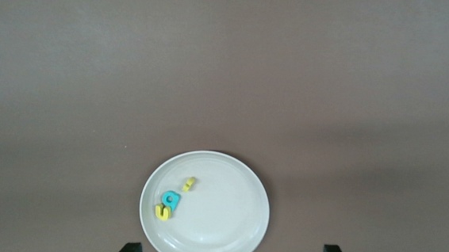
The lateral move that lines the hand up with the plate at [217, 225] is 48 mm left.
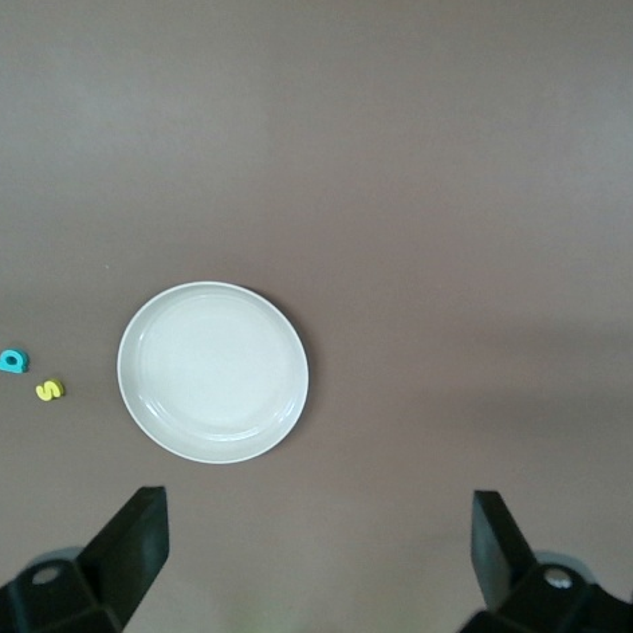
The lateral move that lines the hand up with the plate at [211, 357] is 144 mm left.
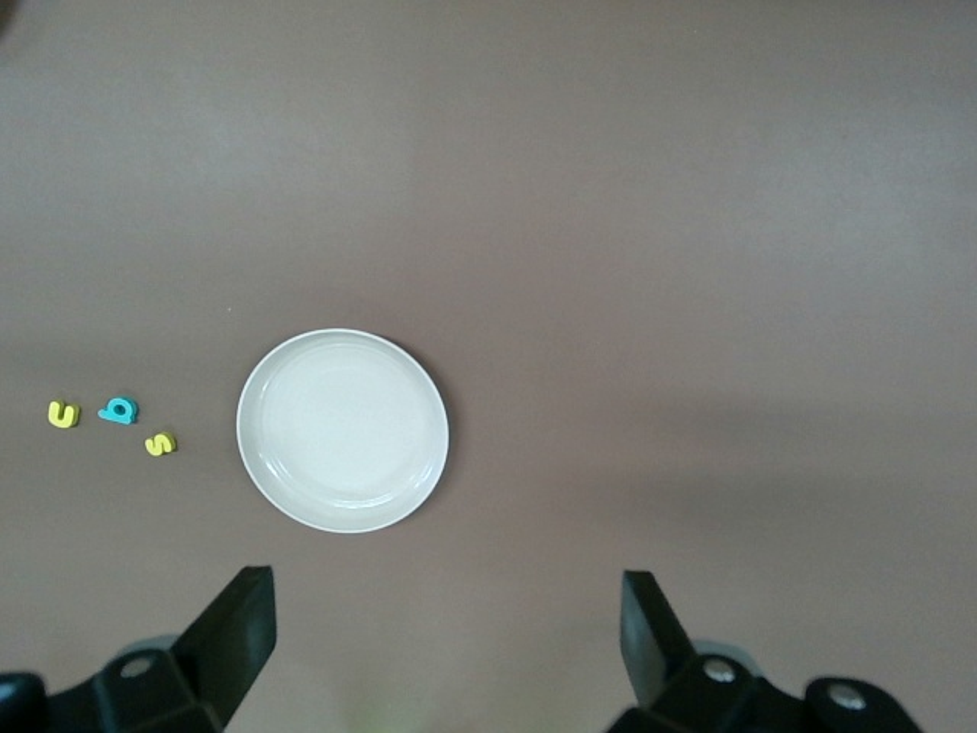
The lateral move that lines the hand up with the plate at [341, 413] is 131 mm left.
